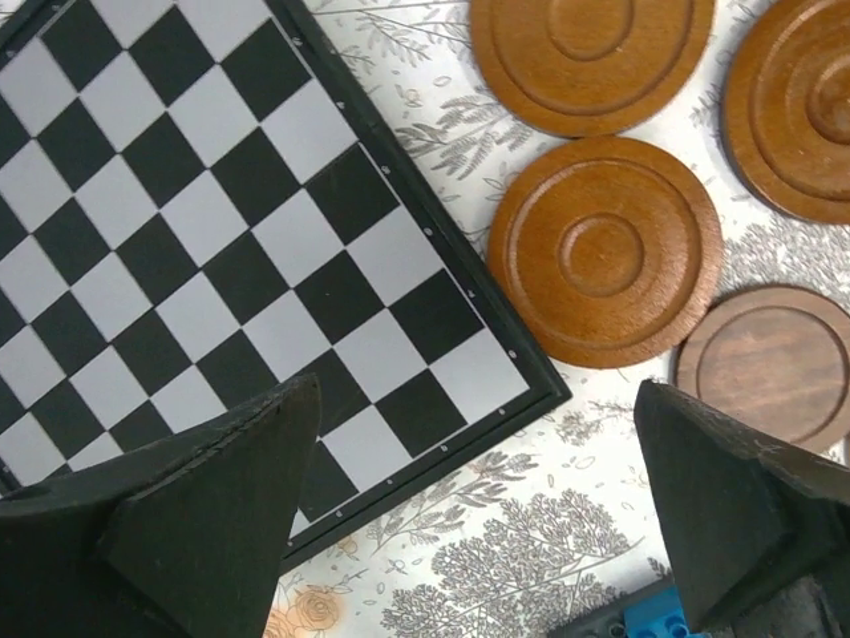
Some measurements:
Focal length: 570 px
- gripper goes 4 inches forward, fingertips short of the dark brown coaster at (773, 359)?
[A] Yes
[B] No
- B
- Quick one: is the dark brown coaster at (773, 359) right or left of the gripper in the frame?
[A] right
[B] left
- A
